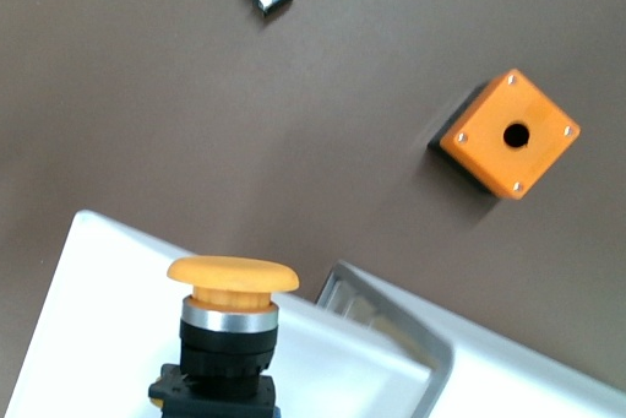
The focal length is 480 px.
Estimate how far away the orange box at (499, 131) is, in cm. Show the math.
True span ≈ 8.7 cm
Edge pixels: (467, 101), (544, 172)
Span in pixels = √((544 - 467)² + (172 - 101)²) = 105 px
Distance from the camera = focal length · true span / span in pixels = 480 · 8.7 / 105 = 39.8 cm
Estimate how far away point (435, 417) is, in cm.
20.6
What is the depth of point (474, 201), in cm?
45.8
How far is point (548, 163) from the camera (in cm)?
39.1
